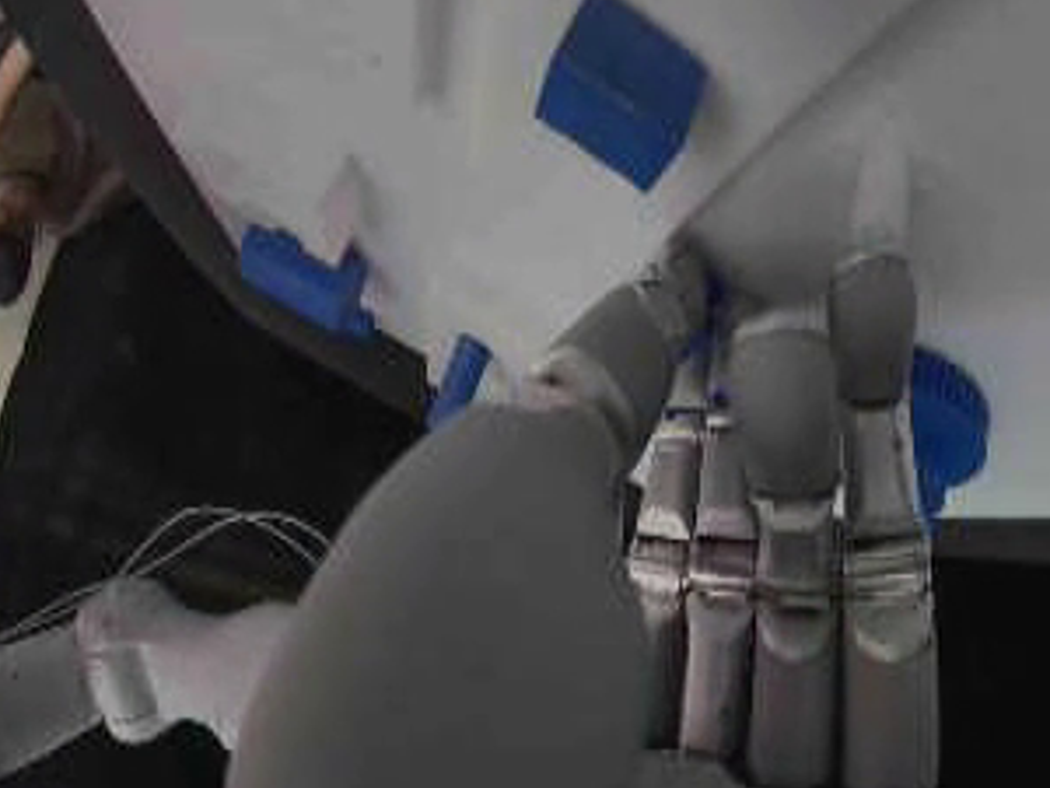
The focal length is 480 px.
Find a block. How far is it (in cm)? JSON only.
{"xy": [621, 85], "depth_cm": 5.5}
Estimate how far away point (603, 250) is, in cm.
12.2
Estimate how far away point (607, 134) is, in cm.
6.1
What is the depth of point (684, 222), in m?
0.099
